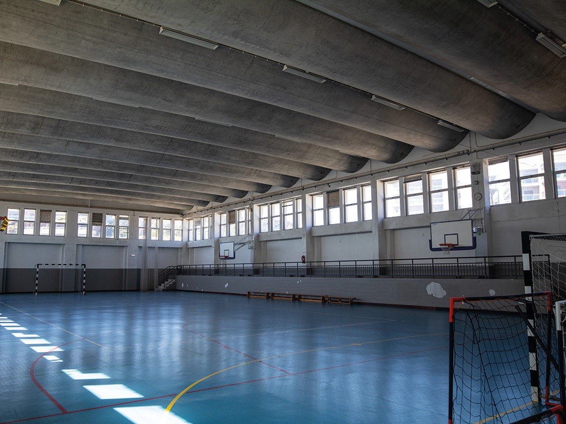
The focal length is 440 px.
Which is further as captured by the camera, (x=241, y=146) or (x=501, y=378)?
(x=241, y=146)

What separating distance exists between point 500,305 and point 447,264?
376 centimetres

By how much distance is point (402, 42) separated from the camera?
13.7 meters

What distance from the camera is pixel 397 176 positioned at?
26.2 m

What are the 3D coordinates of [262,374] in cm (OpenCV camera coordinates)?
(-37, 300, 814)

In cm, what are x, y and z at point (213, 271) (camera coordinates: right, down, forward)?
(-649, 564, 4153)

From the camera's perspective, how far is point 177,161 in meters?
27.1

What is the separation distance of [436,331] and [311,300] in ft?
49.9

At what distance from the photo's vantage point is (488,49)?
12883mm

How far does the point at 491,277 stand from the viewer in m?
20.5

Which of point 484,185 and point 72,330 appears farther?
point 484,185

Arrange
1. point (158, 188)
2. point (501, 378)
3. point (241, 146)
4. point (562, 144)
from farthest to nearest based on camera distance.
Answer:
point (158, 188), point (241, 146), point (562, 144), point (501, 378)

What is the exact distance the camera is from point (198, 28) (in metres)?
11.9

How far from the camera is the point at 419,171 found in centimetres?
2505

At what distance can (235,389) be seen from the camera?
23.4 feet

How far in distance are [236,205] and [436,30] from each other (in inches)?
1147

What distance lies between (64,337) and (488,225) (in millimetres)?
18957

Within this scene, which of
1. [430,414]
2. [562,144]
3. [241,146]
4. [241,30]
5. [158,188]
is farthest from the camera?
[158,188]

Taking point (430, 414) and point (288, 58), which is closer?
point (430, 414)

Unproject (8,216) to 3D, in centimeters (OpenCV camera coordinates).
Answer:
(-2357, 41, 3782)

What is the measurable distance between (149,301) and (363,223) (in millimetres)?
14984

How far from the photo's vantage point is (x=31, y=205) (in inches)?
1529

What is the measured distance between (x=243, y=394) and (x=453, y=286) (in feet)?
55.6
